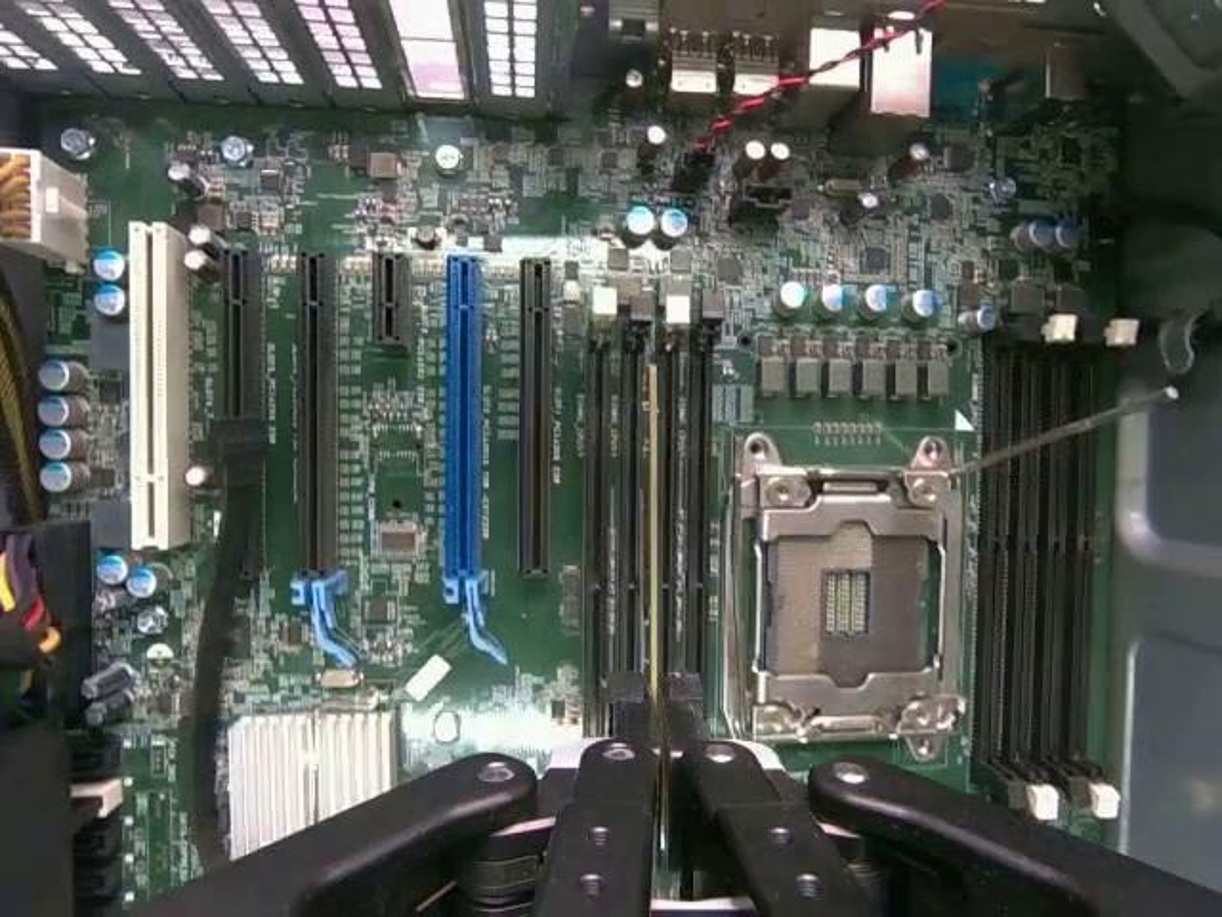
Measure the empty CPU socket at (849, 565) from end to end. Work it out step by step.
True span ≈ 8.3 cm
Opposite edges: (849, 466), (851, 735)
Span in pixels = sqrt((851 - 849)^2 + (735 - 466)^2) = 269 px
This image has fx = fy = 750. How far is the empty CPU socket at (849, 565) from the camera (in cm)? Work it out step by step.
Depth = focal length * true span / span in pixels = 750 * 8.3 / 269 = 23.1 cm
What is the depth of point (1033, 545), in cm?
23.6
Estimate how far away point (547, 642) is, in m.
0.23
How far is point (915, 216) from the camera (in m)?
0.23
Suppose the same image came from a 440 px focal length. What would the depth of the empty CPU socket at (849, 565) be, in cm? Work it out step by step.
Depth = focal length * true span / span in pixels = 440 * 8.3 / 269 = 13.6 cm
